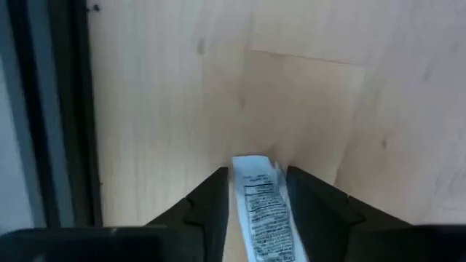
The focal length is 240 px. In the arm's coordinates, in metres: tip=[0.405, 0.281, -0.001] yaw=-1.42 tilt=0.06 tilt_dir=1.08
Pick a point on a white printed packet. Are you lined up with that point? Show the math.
White printed packet: at (259, 207)
Going straight down, the gripper lands at: (256, 174)
Gap right in the image ≈ 0.001 m
Gap up in the image ≈ -0.008 m
Image right, in the arm's axes = (cos(yaw), sin(yaw)) = (cos(-1.42), sin(-1.42)) = (0.150, -0.989)
Image up, in the arm's axes = (-sin(yaw), cos(yaw)) = (0.989, 0.150)
Move = gap right × image right + gap up × image up = 0.001 × (0.150, -0.989) + (-0.008) × (0.989, 0.150) = (-0.008, -0.002) m
Target = tip + move = (0.405, 0.281) + (-0.008, -0.002) = (0.397, 0.279) m
Distance to move = √((-0.008)² + (-0.002)²) = 0.008 m
Lined up (within 0.02 m)? 0.008 < 0.02, so yes
